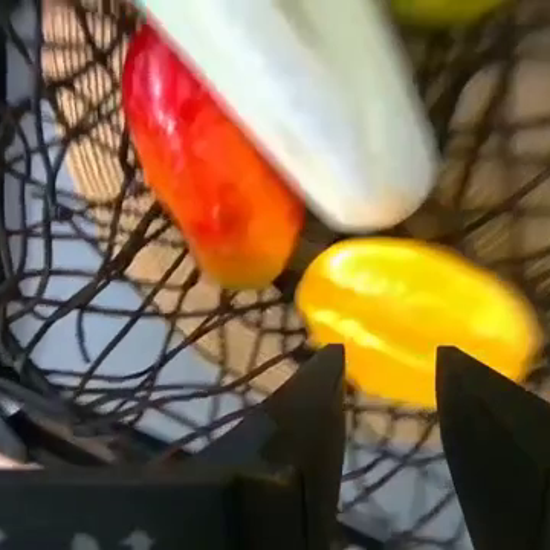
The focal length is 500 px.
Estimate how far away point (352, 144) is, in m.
0.163
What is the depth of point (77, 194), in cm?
24.4
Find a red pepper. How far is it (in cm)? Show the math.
Location: (236, 208)
Endpoints: (122, 78), (280, 270)
Size in the image = √((280 − 122)² + (270 − 78)²) = 249 px
Real size ≈ 9.5 cm
Depth = focal length × real size ÷ size in the image = 500 × 9.5 ÷ 249 = 19.1 cm
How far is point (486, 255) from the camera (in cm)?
23.6
